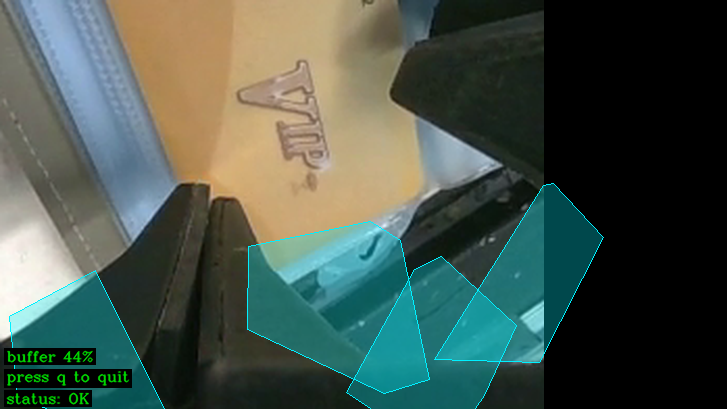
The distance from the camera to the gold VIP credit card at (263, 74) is 15.6 cm.
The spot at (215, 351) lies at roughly 8.0 cm from the camera.
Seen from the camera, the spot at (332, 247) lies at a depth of 19.3 cm.
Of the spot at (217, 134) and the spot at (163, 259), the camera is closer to the spot at (163, 259).
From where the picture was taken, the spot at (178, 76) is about 14.8 cm away.
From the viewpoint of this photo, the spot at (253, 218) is 17.6 cm away.
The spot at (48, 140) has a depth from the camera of 14.8 cm.
